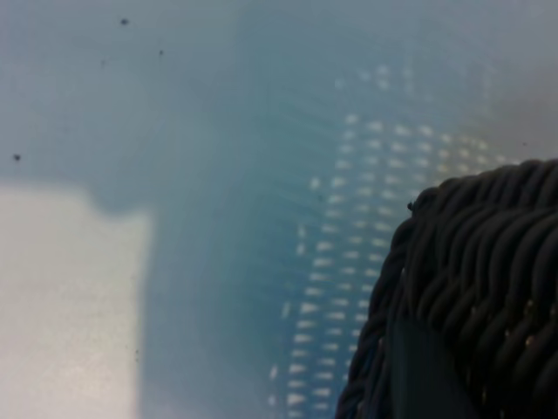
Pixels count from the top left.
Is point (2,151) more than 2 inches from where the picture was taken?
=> yes
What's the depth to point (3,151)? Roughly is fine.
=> 12 centimetres
